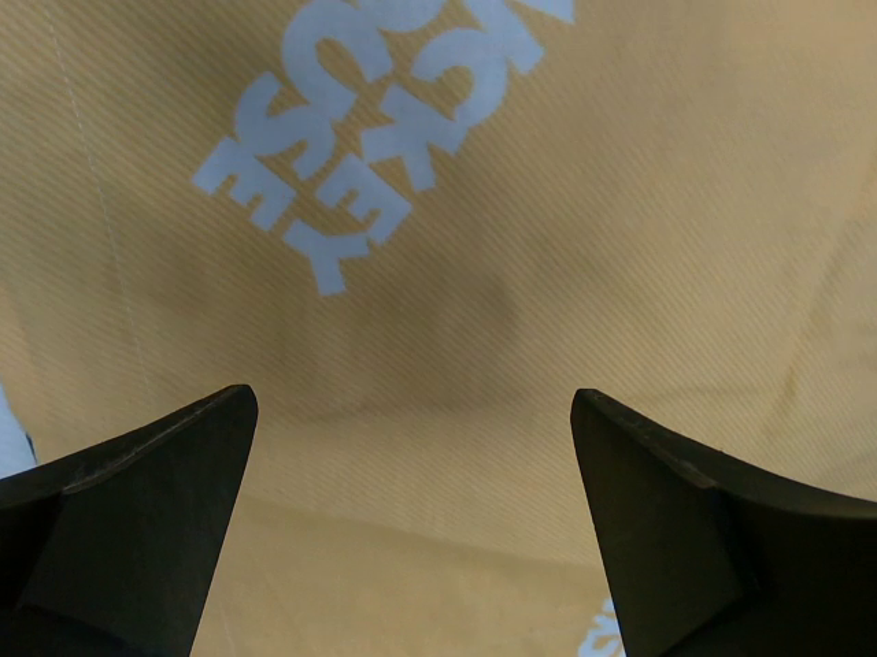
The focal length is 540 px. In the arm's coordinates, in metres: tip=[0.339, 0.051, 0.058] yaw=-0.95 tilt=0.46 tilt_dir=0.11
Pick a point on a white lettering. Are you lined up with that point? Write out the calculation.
White lettering: at (311, 81)
Where the gripper would land: (392, 340)
Offset right in the picture ≈ -0.018 m
Offset up in the picture ≈ 0.079 m
Picture right, in the arm's axes = (cos(yaw), sin(yaw)) = (cos(-0.95), sin(-0.95)) = (0.582, -0.813)
Picture up, in the arm's axes = (-sin(yaw), cos(yaw)) = (0.813, 0.582)
Move = offset right * picture right + offset up * picture up = -0.018 * (0.582, -0.813) + 0.079 * (0.813, 0.582) = (0.054, 0.061) m
New position = tip + move = (0.339, 0.051) + (0.054, 0.061) = (0.393, 0.112) m
Distance to move = sqrt(0.054^2 + 0.061^2) = 0.081 m
Lined up (within 0.02 m)? 0.081 >= 0.02, so no
